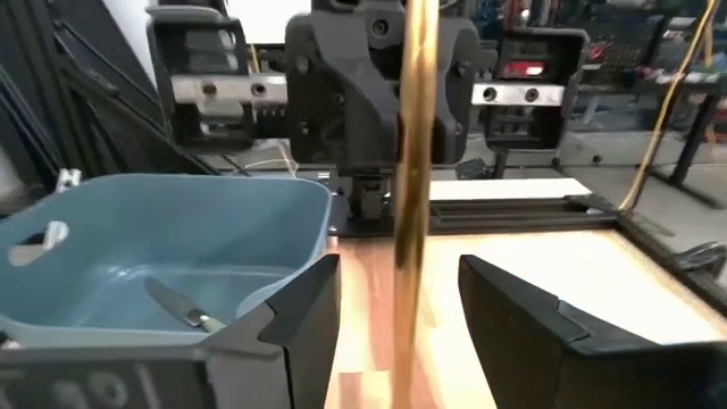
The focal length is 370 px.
the point at column 573, row 132–the point at column 595, row 336 distance (cm)	351.8
the point at column 573, row 189 range from camera (cm)	64.2
viewer distance to the point at column 134, row 120 (cm)	43.1
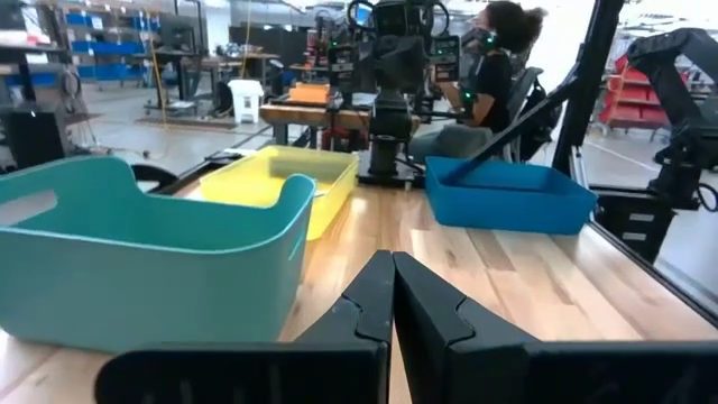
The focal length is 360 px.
the point at column 241, row 322–the point at column 139, row 192 distance (cm)	24.9
the point at column 445, row 332 range from camera (cm)	6.1
viewer distance to the point at column 139, row 192 (cm)	42.1
